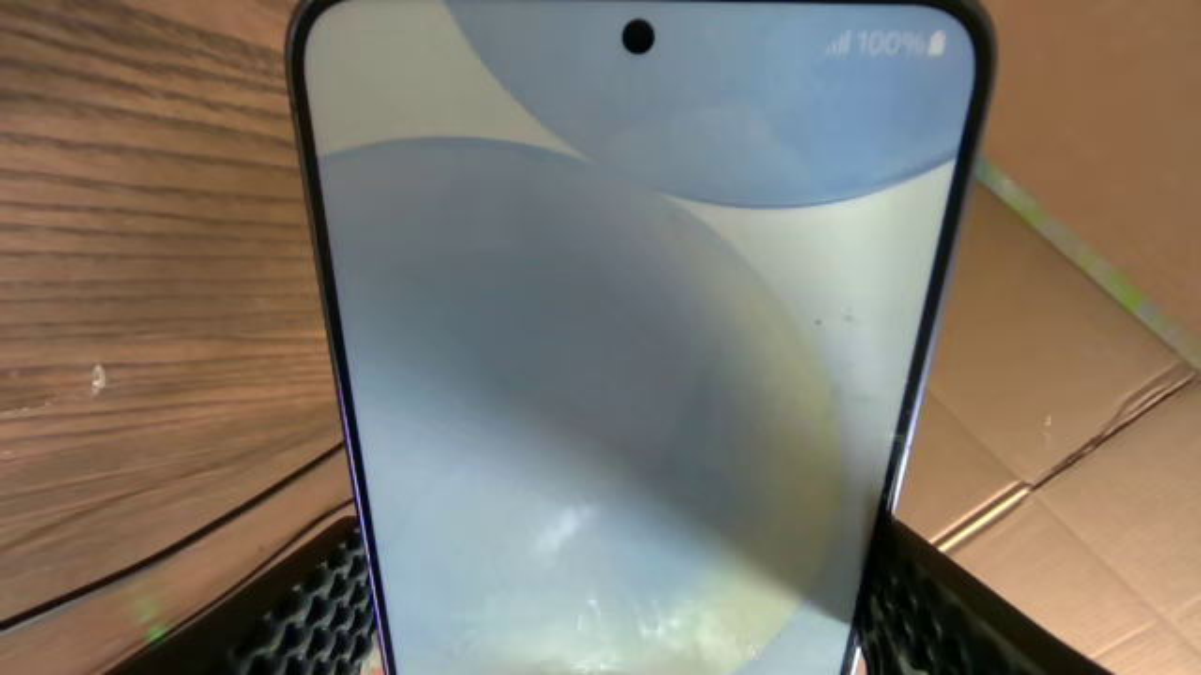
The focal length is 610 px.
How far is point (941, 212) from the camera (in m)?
0.065
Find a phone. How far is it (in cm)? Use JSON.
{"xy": [635, 186], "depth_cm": 6.5}
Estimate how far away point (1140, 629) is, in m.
0.700
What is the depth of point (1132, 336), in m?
0.688
